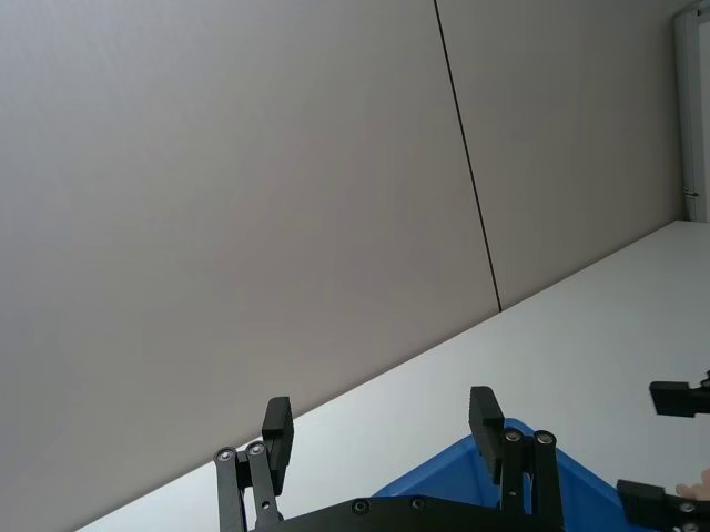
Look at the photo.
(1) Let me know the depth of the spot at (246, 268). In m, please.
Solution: 0.519m
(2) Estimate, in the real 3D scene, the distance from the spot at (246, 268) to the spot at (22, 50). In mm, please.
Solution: 299mm
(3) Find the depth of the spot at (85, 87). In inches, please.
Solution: 17.0in
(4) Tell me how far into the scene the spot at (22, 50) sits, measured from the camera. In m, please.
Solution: 0.408m
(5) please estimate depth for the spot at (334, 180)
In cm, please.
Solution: 54.3cm
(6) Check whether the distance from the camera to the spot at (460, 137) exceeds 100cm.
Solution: No
